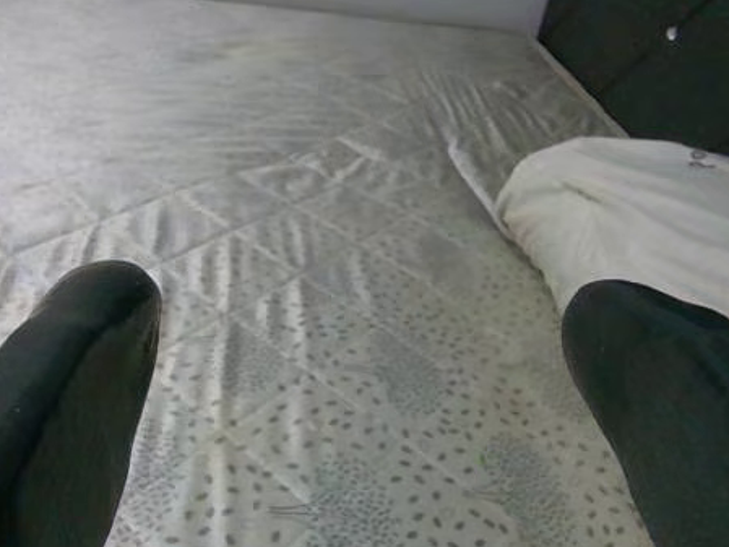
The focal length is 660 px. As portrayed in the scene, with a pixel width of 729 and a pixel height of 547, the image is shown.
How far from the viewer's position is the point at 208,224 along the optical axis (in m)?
0.719

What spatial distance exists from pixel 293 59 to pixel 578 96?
1.715 ft

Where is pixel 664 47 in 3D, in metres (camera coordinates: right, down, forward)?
(0.464, -0.351, 1.038)

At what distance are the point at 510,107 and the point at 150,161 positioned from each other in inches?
24.63

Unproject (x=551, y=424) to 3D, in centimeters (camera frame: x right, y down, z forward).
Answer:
(16.4, 13.3, 59.7)

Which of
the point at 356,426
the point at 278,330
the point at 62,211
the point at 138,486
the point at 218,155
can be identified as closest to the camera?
the point at 138,486

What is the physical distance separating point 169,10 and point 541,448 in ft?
3.474

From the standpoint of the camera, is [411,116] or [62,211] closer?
[62,211]

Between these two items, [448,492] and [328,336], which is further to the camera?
[328,336]

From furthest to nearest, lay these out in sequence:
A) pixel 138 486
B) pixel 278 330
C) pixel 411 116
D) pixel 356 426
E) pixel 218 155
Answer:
pixel 411 116
pixel 218 155
pixel 278 330
pixel 356 426
pixel 138 486

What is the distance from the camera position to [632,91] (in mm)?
1110

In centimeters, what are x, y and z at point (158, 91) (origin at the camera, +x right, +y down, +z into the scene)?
(-30.6, -27.0, 95.0)

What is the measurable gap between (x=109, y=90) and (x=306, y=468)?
2.226 feet

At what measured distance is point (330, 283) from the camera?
2.238 ft

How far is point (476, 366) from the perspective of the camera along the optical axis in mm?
634

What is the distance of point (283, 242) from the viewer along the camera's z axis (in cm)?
72.1

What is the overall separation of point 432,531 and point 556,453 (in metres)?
0.146

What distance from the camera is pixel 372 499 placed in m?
0.494

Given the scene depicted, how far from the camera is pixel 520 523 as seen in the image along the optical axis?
0.507m

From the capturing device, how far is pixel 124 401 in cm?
8.7

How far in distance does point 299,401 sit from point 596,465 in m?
0.256

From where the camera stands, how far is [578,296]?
4.28 inches

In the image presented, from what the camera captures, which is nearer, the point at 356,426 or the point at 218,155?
the point at 356,426
